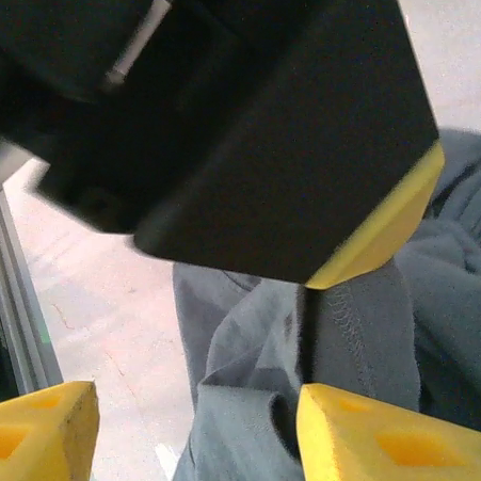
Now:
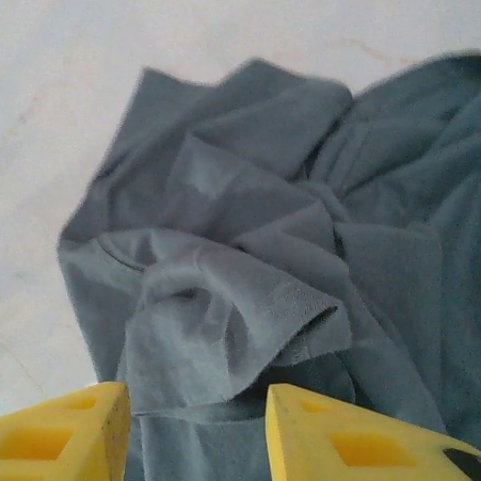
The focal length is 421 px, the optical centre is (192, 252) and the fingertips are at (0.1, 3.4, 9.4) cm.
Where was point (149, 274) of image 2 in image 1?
[254, 292]
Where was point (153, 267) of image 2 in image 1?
[258, 286]
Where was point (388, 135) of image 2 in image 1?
out of view
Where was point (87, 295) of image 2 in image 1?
[194, 311]
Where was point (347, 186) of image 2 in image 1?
out of view
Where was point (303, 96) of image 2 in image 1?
[435, 144]
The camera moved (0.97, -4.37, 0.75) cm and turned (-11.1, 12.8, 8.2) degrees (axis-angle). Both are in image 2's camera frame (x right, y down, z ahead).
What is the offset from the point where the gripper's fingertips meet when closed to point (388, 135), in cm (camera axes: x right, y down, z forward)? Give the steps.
Match in image 1: out of view, so can't triangulate
Depth ≈ 25.5 cm
Right of the camera ≈ 12.0 cm
Down from the camera ≈ -7.2 cm
Offset = (right, down, depth) - fingertips = (12.0, -7.2, 25.5) - (0.1, 3.4, 9.4) = (11.9, -10.6, 16.1) cm
Is that point where the fingertips would close? no
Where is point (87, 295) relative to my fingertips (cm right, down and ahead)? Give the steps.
Match in image 1: (194, 311)
Lens distortion: small
With the camera's turn undone = (194, 311) rotated by (11.1, -12.8, -8.2) degrees = (102, 235)
Disparity in y = 235 - 295 = -60 px
Pixels from centre = 235 - 252 = -17 px
Depth = (focal length · move down - pixels from centre · move ahead) / disparity = (421 · (-4.37) - (-17) · 0.75) / (-60) = (-1839.77 - (-12.75)) / (-60) = -1827.02 / (-60) = 30.5 cm
Right of the camera = (x - centre x) · depth / focal length = (87 - 192) · 30.5 / 421 = -7.6 cm
Down from the camera = (y - centre y) · depth / focal length = (295 - 252) · 30.5 / 421 = 3.1 cm
Offset = (right, down, depth) - fingertips = (-7.6, 3.1, 30.5) - (0.1, 3.4, 9.4) = (-7.7, -0.3, 21.1) cm
Is that point where the fingertips would close? no
